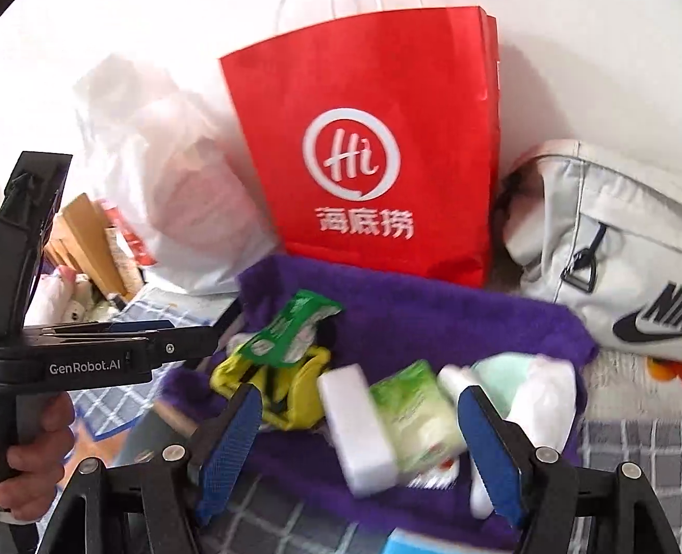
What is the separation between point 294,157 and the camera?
278mm

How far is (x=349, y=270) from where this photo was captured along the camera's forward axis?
0.330 meters

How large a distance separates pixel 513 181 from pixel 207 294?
39.2 centimetres

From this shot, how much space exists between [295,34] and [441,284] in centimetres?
25.5

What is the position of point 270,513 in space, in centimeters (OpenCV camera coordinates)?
(-5.7, 17.7, 19.0)

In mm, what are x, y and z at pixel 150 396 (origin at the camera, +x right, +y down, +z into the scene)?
(-217, 128, 295)

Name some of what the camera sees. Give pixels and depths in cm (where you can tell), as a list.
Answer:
- white glove (547, 394): 15.3 cm
- tissue pack (416, 414): 19.4 cm
- white block (359, 430): 17.9 cm
- grey bag (640, 263)

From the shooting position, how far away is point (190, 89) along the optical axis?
15.13 inches

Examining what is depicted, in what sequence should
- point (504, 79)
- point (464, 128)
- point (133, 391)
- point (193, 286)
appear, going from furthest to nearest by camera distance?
point (193, 286), point (133, 391), point (504, 79), point (464, 128)

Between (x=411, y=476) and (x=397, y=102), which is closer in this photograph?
(x=411, y=476)

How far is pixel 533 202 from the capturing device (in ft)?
0.834

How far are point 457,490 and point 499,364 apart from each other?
0.327 feet

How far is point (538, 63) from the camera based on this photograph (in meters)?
0.223

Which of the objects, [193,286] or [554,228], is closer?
[554,228]

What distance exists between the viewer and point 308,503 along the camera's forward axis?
0.193m

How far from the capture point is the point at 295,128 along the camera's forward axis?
0.256 metres

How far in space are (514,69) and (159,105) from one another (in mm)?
354

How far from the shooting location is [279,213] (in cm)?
34.1
